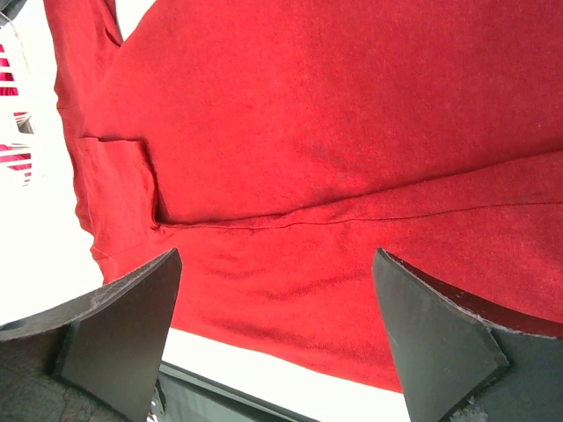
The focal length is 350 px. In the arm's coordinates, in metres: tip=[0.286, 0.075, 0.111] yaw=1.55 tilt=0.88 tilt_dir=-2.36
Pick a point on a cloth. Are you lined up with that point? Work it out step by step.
Cloth: pixel (278, 140)
Going straight down, the gripper lands at: (372, 211)
Offset right in the picture ~ -0.080 m
Offset up in the picture ~ 0.038 m
Picture right, in the arm's axes = (cos(yaw), sin(yaw)) = (cos(1.55), sin(1.55)) = (0.021, 1.000)
Picture up, in the arm's axes = (-sin(yaw), cos(yaw)) = (-1.000, 0.021)
Move = offset right * picture right + offset up * picture up = -0.080 * (0.021, 1.000) + 0.038 * (-1.000, 0.021) = (-0.040, -0.079) m
Target = tip + move = (0.286, 0.075) + (-0.040, -0.079) = (0.246, -0.004) m
Distance to move = sqrt((-0.040)**2 + (-0.079)**2) = 0.089 m
Lined up (within 0.02 m)? 0.089 >= 0.02, so no
